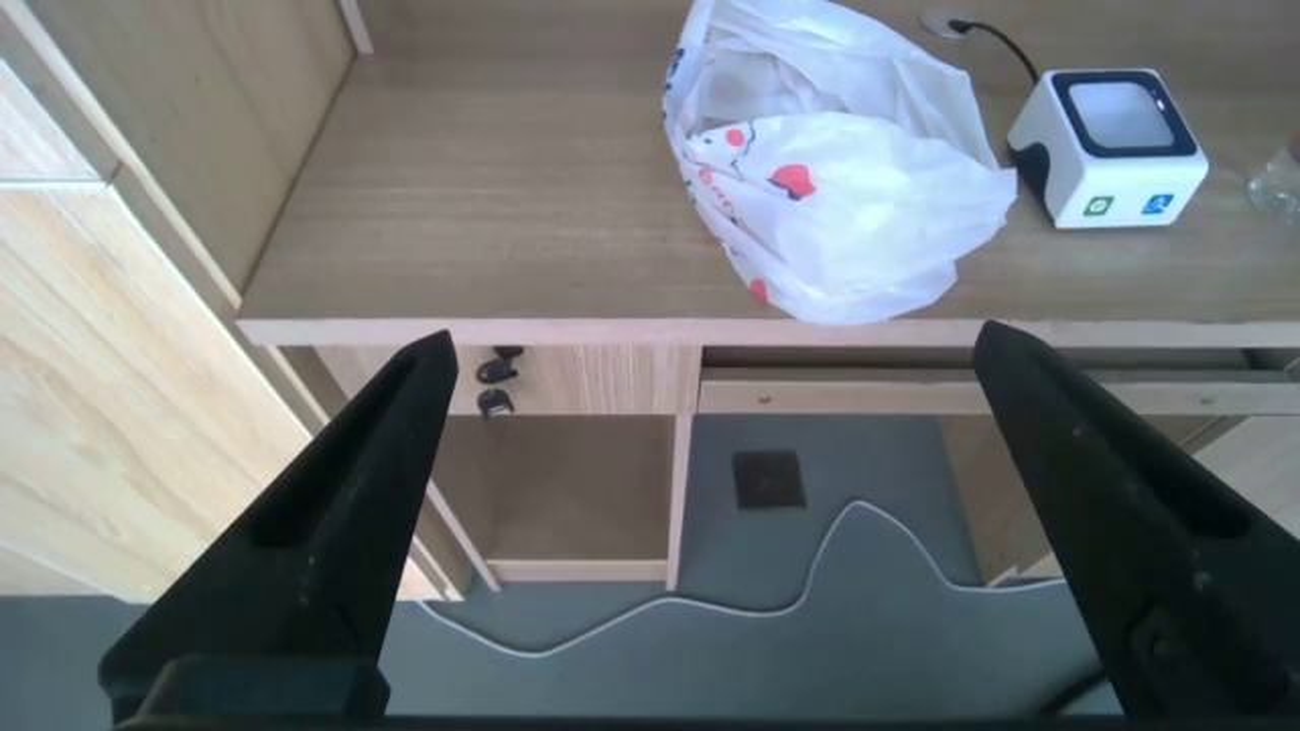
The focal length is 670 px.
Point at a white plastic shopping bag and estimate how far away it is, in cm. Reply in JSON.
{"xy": [850, 189], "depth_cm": 37.2}
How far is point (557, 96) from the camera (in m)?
0.583
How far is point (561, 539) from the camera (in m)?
0.934
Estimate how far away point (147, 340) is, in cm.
46.2
